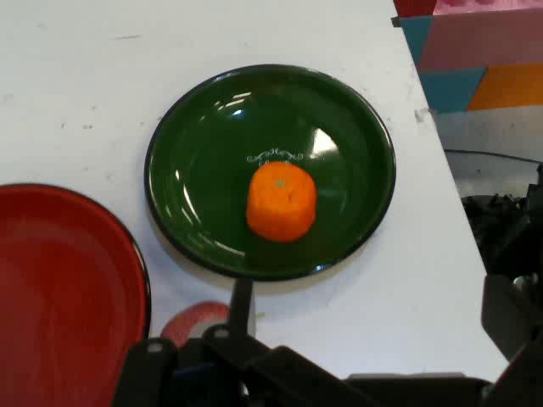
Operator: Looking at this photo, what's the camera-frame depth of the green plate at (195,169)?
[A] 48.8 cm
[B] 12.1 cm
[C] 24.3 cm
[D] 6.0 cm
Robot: [A] 48.8 cm
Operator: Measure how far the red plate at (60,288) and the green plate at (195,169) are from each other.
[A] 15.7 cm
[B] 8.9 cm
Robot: [A] 15.7 cm
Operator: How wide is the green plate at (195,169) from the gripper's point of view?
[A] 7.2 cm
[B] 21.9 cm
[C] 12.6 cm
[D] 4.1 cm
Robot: [B] 21.9 cm
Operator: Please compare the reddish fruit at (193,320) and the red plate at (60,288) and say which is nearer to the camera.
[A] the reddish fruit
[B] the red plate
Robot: [A] the reddish fruit
